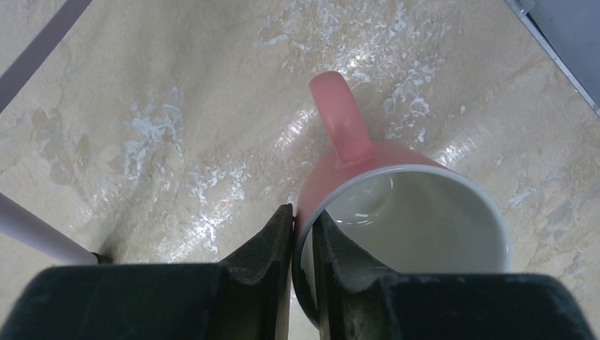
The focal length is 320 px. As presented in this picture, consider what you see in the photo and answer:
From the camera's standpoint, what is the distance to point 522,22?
18.8 centimetres

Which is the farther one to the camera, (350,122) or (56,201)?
(56,201)

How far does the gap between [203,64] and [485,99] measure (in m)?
0.185

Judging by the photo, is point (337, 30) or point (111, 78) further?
point (111, 78)

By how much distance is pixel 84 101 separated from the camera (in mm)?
228

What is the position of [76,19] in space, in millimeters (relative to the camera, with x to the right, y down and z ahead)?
(-145, -98, 208)

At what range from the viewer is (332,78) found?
4.69 inches

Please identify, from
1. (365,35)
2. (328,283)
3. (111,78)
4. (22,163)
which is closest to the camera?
(328,283)

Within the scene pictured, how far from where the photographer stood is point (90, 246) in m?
0.253

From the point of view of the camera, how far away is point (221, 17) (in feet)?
0.677

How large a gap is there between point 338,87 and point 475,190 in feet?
0.204

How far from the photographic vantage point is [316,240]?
0.363ft

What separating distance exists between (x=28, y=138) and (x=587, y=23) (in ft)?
1.270

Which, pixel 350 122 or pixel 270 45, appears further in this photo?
pixel 270 45

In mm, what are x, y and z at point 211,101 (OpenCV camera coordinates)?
(-60, -47, 218)

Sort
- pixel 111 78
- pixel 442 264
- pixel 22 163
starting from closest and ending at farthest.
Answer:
1. pixel 442 264
2. pixel 111 78
3. pixel 22 163

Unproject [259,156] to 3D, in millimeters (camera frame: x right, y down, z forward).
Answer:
(-28, -9, 223)

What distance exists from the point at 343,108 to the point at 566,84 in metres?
0.170

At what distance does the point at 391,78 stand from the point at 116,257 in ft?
0.812

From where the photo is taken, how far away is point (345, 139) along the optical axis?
0.388 feet

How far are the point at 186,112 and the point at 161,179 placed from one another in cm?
5.4

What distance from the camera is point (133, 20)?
0.213m

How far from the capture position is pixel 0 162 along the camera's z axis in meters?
0.246
